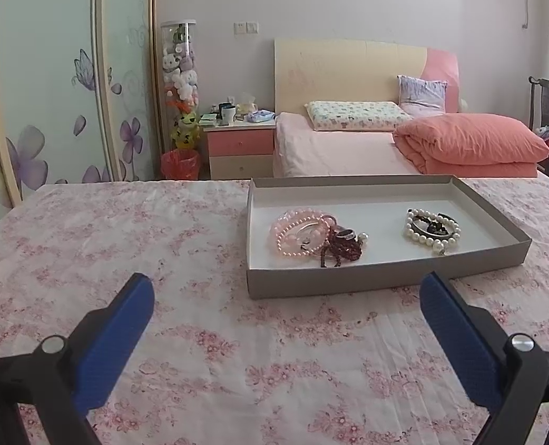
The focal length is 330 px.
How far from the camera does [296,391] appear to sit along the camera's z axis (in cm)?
21.2

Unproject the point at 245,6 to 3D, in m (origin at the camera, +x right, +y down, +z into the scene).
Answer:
(-0.222, -1.528, 1.923)

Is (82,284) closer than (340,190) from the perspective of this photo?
Yes

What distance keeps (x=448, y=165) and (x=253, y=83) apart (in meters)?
1.549

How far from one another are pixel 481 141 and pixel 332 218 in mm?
1184

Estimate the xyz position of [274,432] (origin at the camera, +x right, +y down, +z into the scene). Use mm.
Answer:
(-1, 141, 183)

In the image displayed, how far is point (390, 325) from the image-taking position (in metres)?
0.262

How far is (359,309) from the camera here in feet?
0.927

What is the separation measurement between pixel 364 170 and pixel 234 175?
3.409ft

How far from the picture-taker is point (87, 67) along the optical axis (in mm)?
1208

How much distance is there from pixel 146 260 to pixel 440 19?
2.747 metres

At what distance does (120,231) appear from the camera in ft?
1.305

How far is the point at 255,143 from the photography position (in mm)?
2067

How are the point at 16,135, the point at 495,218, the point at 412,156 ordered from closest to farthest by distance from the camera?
the point at 495,218 → the point at 16,135 → the point at 412,156

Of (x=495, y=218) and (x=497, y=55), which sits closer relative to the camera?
(x=495, y=218)

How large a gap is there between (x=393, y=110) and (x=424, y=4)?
1.013m

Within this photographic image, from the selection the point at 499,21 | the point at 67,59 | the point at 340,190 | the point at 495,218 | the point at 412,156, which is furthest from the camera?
the point at 499,21

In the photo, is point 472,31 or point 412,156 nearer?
point 412,156

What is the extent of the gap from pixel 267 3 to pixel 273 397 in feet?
7.853

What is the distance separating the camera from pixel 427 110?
2.045 m

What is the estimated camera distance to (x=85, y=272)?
32.1cm

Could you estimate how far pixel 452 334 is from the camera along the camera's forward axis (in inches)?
3.32

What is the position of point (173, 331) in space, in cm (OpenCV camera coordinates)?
(-8.8, 9.6, 26.1)
